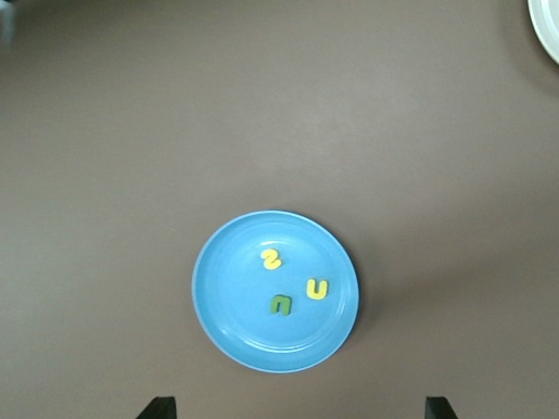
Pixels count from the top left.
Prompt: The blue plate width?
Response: ~19.7 cm.

